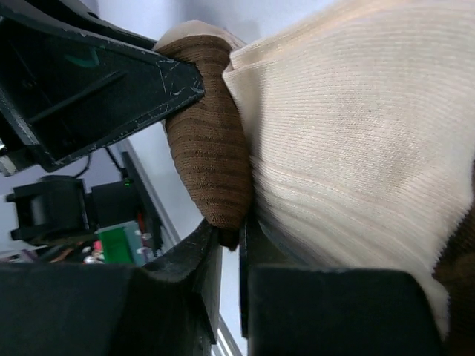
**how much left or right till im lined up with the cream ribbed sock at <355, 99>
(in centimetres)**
right by 3.8

